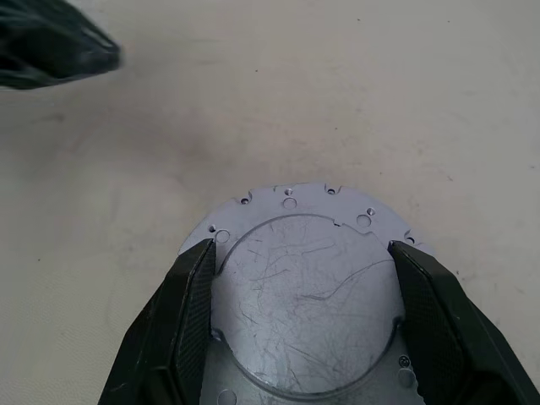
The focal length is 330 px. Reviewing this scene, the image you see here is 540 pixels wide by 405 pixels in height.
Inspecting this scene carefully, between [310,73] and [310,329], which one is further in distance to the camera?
[310,73]

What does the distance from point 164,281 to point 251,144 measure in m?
0.106

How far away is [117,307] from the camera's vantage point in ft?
0.416

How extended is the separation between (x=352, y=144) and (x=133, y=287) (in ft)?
0.406

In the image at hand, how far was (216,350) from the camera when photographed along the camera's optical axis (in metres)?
0.089

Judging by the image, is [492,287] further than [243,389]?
Yes

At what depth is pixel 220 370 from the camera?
86 millimetres

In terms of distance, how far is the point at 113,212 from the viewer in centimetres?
14.9

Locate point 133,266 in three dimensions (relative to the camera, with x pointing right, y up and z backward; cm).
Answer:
(-5.6, -2.6, -13.6)

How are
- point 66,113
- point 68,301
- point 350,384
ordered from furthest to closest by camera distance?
point 66,113, point 68,301, point 350,384

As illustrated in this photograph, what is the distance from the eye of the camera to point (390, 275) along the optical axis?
96 mm

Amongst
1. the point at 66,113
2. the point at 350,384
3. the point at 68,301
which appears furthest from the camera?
the point at 66,113

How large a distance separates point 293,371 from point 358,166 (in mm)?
109

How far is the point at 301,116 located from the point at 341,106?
0.024 metres

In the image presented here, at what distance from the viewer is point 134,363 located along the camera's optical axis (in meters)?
0.061

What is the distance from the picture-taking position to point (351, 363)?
83mm

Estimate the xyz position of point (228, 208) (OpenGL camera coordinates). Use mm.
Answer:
(-14, -2, -116)

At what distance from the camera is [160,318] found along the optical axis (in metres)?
0.069

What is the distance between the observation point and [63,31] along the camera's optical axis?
0.095 metres

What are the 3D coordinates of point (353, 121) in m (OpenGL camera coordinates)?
(0.045, 0.044, -0.180)

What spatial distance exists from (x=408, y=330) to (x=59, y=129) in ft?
0.592

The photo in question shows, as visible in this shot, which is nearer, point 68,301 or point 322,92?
point 68,301

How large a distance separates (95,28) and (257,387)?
118mm
